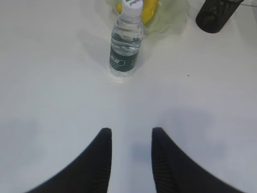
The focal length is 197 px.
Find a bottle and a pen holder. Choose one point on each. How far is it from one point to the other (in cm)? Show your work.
Bottle: at (126, 44), depth ≈ 35.1 cm
Pen holder: at (217, 14), depth ≈ 50.9 cm
Difference in the image plane ≈ 25.5 cm
Depth difference = 50.9 - 35.1 = 15.8 cm
Straight-line distance = √(difference in the image plane² + depth difference²) = √(25.5² + 15.8²) = 30.0 cm
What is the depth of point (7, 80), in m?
0.40
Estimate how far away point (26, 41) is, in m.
0.45
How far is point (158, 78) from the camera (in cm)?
45.9
